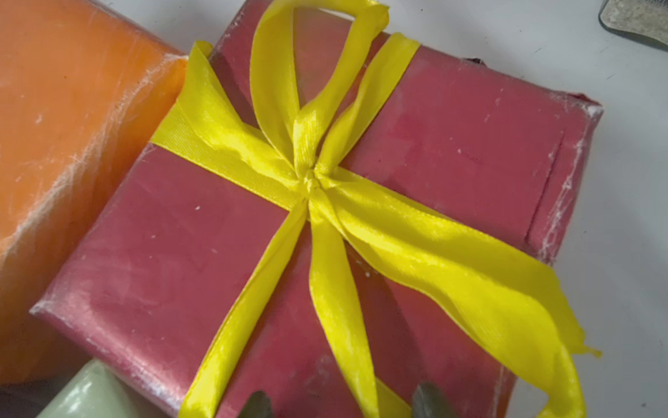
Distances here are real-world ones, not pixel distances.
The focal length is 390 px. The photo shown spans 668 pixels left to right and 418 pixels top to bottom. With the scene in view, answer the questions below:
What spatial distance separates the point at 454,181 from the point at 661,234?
14.4 cm

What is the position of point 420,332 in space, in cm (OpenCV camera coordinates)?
(2.2, 3.0, 10.5)

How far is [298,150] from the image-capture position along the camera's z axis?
0.12 m

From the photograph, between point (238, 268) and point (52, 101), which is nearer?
point (238, 268)

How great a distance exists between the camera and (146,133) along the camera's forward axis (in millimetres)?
144

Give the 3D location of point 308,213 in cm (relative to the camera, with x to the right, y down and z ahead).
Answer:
(-0.8, 0.1, 11.4)

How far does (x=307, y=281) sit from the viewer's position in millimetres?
110

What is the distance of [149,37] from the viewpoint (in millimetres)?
148

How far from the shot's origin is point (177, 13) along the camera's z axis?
0.26m

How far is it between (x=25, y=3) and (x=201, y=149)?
0.12m

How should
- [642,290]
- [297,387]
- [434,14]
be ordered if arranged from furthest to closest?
[434,14] → [642,290] → [297,387]

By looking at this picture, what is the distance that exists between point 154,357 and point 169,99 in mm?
90

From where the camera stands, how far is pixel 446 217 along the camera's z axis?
0.369 feet

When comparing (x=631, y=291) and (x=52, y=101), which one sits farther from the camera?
(x=631, y=291)

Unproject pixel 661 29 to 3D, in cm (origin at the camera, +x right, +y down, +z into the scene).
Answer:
(17.8, -9.3, 22.1)

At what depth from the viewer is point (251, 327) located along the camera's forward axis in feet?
0.34

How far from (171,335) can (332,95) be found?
0.271 ft

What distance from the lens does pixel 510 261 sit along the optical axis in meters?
0.11

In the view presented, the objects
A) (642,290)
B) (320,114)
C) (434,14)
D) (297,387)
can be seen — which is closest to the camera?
(297,387)

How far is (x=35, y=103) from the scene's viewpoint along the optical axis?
14.0 cm

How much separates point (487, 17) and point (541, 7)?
34mm

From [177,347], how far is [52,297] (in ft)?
0.14

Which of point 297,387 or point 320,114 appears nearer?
point 297,387
